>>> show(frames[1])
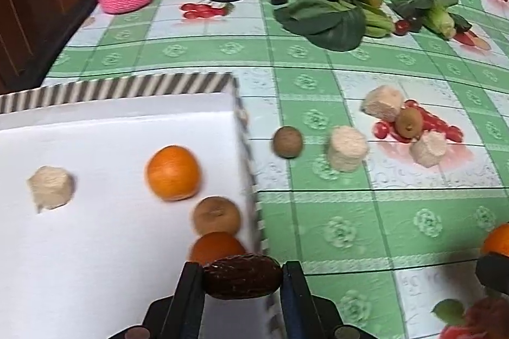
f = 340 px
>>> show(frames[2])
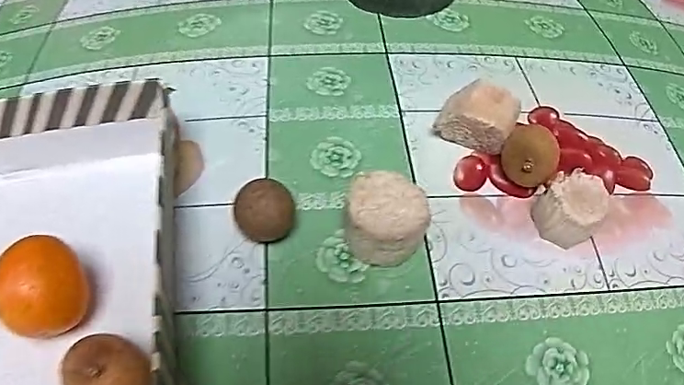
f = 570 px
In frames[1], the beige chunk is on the left.
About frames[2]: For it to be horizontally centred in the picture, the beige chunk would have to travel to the left.
